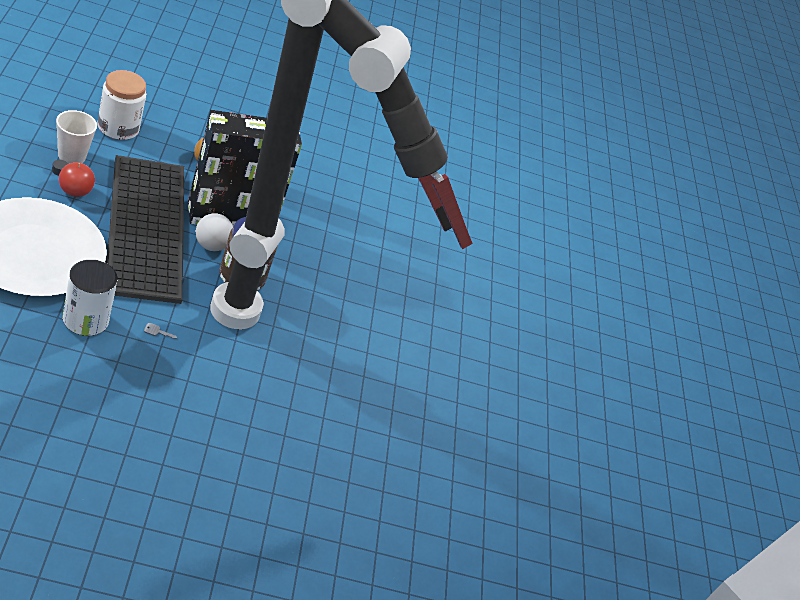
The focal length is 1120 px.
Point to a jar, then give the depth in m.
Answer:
[122,105], 2.118 m

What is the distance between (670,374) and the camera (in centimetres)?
221.4

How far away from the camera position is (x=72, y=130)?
2099mm

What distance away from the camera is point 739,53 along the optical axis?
331.7 cm

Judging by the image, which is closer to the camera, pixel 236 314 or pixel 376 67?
pixel 376 67

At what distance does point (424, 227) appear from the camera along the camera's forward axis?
2291 millimetres

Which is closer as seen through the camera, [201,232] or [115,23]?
[201,232]

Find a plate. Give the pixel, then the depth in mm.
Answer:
(44, 245), 1926 mm

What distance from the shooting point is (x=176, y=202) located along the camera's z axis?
6.842 ft

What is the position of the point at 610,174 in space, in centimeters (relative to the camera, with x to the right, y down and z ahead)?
(49.7, -29.6, 264.5)

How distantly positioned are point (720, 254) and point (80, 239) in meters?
1.423

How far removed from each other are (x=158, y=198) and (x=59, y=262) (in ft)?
0.810

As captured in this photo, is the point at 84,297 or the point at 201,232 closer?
the point at 84,297

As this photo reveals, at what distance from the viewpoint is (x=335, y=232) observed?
2.194m

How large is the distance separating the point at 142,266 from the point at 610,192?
1.152m

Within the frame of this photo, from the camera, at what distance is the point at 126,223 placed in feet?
6.597

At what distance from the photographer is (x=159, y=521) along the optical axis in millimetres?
1631

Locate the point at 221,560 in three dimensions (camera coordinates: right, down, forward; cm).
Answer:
(-25.8, 37.6, 161.9)

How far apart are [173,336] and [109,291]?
15.4cm
